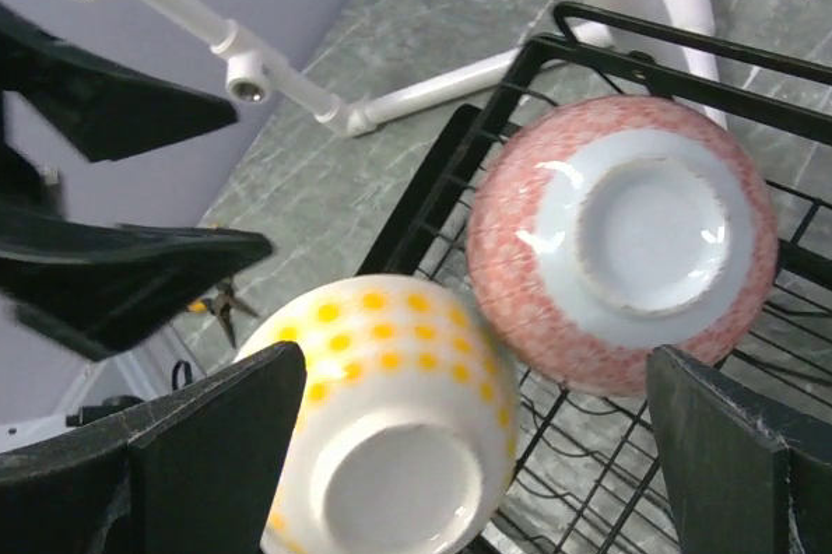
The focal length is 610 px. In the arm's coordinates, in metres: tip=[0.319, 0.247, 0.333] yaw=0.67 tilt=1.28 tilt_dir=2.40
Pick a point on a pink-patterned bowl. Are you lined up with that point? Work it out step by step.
Pink-patterned bowl: pixel (620, 242)
Where the gripper would land, going straight down: (585, 403)
Gap right in the picture ≈ 0.027 m
Gap up in the picture ≈ 0.041 m
Picture right, in the arm's axes = (cos(yaw), sin(yaw)) = (cos(0.67), sin(0.67)) = (0.784, 0.621)
Picture up, in the arm's axes = (-sin(yaw), cos(yaw)) = (-0.621, 0.784)
Move = gap right × picture right + gap up × picture up = 0.027 × (0.784, 0.621) + 0.041 × (-0.621, 0.784) = (-0.004, 0.049) m
New position = tip + move = (0.319, 0.247) + (-0.004, 0.049) = (0.315, 0.296) m
Length of the move = √((-0.004)² + 0.049²) = 0.049 m
Lined up (within 0.02 m)? 0.049 ≥ 0.02, so no
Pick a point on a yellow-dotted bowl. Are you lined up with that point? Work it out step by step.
Yellow-dotted bowl: pixel (383, 423)
Where the gripper would land, going straight down: (585, 403)
Gap right in the picture ≈ -0.048 m
Gap up in the picture ≈ -0.011 m
Picture right, in the arm's axes = (cos(yaw), sin(yaw)) = (cos(0.67), sin(0.67)) = (0.784, 0.621)
Picture up, in the arm's axes = (-sin(yaw), cos(yaw)) = (-0.621, 0.784)
Move = gap right × picture right + gap up × picture up = -0.048 × (0.784, 0.621) + (-0.011) × (-0.621, 0.784) = (-0.031, -0.038) m
New position = tip + move = (0.319, 0.247) + (-0.031, -0.038) = (0.288, 0.209) m
Length of the move = √((-0.031)² + (-0.038)²) = 0.049 m
Lined up (within 0.02 m)? 0.049 ≥ 0.02, so no
